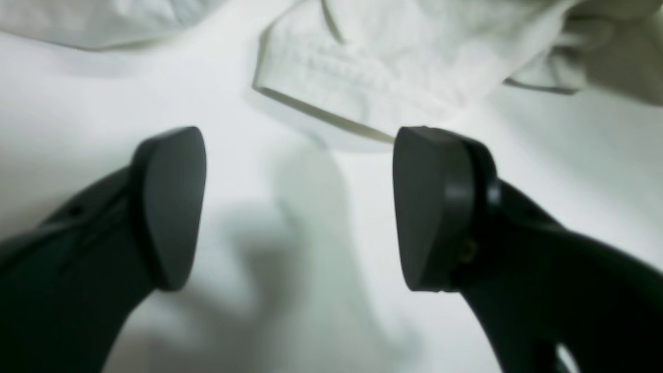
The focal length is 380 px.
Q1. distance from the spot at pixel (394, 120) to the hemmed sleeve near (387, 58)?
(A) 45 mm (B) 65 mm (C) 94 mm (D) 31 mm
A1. D

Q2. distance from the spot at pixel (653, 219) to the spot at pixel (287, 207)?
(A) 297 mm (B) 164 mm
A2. B

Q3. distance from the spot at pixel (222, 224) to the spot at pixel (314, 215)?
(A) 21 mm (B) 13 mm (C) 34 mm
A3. C

